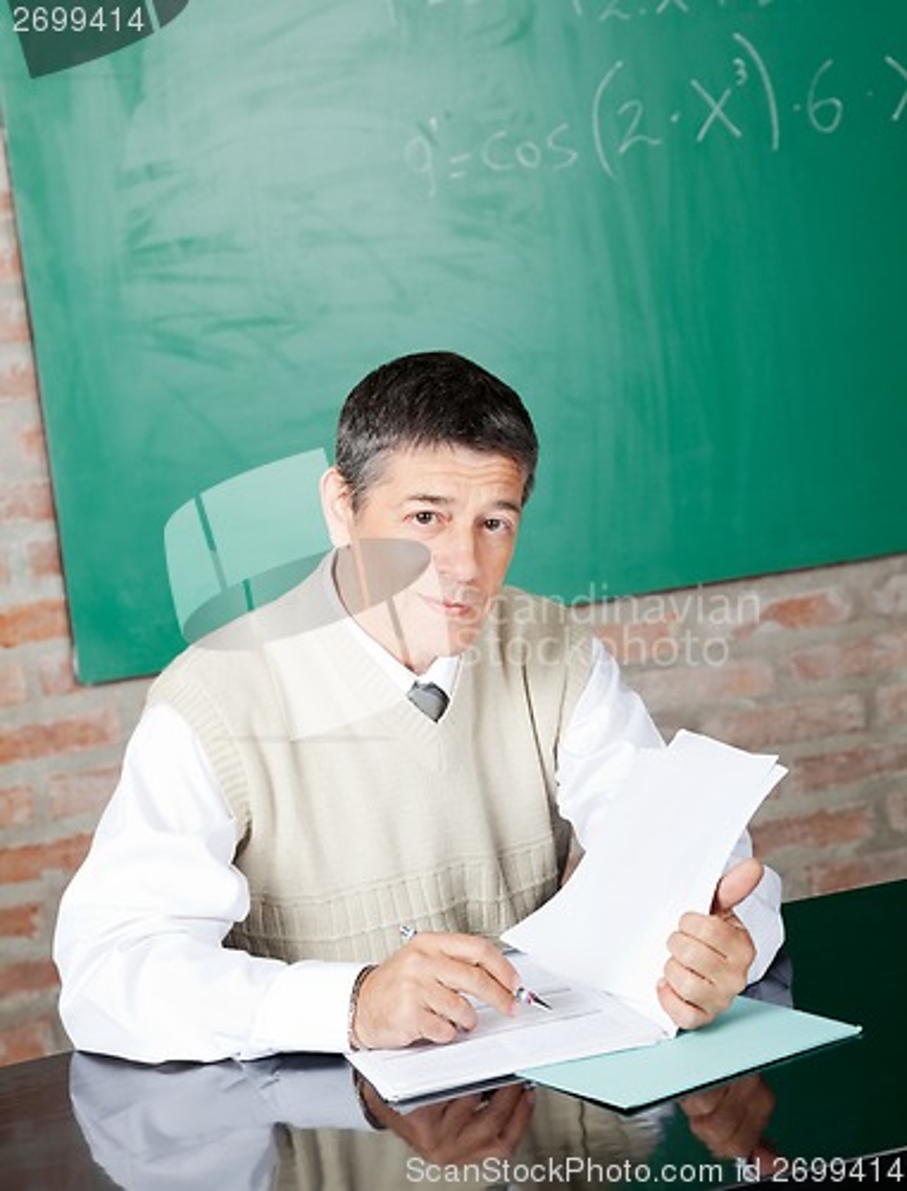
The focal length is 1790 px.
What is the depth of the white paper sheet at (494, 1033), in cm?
139.9
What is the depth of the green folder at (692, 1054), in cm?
136.6
